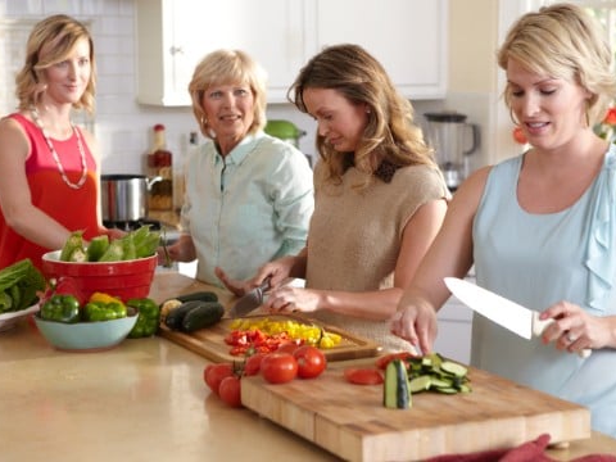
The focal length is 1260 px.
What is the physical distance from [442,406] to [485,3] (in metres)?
3.62

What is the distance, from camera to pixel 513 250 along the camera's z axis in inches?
99.9

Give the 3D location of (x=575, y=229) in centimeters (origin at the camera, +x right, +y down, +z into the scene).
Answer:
(52, 0, 247)

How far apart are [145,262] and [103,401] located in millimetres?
731

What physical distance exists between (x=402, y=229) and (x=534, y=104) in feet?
2.27

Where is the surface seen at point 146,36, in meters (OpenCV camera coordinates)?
(-0.69, -0.83, 5.38)

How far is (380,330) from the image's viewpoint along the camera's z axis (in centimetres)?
307

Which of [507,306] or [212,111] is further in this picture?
[212,111]

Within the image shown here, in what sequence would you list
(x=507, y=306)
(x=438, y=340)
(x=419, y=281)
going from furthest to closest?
(x=438, y=340), (x=419, y=281), (x=507, y=306)

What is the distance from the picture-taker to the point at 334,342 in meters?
2.69

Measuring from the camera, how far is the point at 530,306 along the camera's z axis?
253cm

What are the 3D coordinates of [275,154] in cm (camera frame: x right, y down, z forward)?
(-10, -22, 365)

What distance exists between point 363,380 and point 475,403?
22 cm

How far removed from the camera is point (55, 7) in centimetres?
536

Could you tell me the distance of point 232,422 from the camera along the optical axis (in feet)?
7.43

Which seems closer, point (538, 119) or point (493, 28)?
point (538, 119)

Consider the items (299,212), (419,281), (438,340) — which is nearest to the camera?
(419,281)

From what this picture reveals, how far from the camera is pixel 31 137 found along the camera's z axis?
3.83 meters

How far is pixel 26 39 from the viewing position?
5.32 metres

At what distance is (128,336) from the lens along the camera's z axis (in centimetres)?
296

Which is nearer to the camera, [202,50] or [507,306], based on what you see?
[507,306]

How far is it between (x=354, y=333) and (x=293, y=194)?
66 cm

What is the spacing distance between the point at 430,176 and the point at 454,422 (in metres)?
1.09
